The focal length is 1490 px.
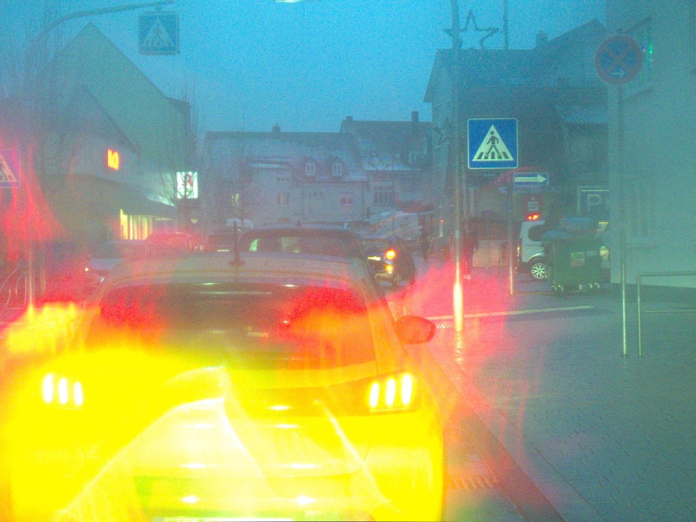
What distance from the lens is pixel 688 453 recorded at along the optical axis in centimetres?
987

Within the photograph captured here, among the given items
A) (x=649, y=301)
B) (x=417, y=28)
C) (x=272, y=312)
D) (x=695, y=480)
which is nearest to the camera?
(x=272, y=312)

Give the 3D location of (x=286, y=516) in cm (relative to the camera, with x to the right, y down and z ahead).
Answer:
(-22, 90, 529)

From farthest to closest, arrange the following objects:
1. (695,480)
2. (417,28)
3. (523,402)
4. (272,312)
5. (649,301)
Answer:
(649,301)
(417,28)
(523,402)
(695,480)
(272,312)

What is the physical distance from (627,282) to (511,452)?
19316 millimetres

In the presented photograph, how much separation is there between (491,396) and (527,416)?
6.46ft

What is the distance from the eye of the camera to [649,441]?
10.5 meters

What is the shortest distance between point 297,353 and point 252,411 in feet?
0.88

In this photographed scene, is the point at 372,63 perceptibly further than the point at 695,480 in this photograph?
Yes

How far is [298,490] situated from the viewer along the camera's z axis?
5.36 meters

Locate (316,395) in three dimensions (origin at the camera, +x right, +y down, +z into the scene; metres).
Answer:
(-0.11, 0.48, 5.36)

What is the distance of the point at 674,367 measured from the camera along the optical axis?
15.6 metres

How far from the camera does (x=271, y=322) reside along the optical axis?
5714 millimetres

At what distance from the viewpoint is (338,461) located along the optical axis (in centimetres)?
538

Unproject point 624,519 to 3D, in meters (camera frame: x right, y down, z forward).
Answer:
(1.47, 1.36, 7.93)

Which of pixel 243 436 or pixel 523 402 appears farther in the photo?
pixel 523 402

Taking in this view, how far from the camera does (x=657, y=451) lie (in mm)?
10085

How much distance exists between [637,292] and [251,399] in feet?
78.1

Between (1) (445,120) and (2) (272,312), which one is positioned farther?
(1) (445,120)

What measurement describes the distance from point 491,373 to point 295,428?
1081cm

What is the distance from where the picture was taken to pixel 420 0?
72.3ft

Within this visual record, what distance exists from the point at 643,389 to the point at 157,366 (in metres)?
9.01

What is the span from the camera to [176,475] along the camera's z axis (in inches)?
210
